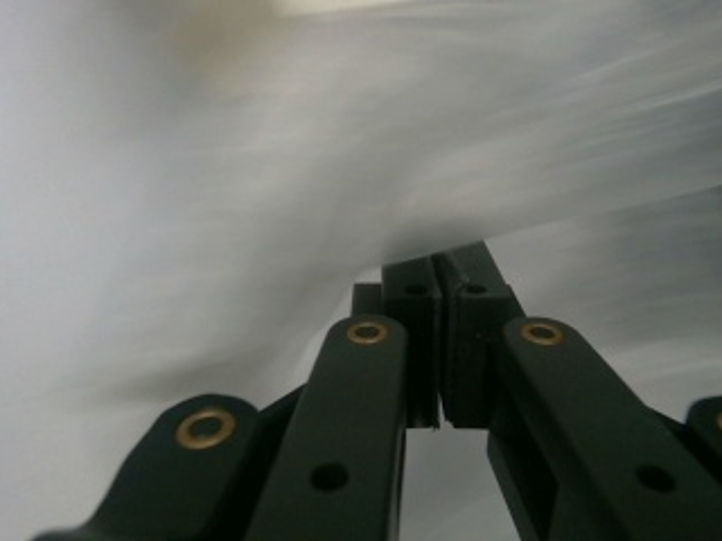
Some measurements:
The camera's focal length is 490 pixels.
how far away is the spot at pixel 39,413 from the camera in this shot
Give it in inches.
6
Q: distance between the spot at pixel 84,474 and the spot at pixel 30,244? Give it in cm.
8
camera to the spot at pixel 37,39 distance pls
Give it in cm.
22
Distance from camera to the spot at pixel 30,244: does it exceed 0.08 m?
yes
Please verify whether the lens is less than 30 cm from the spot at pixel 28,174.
yes
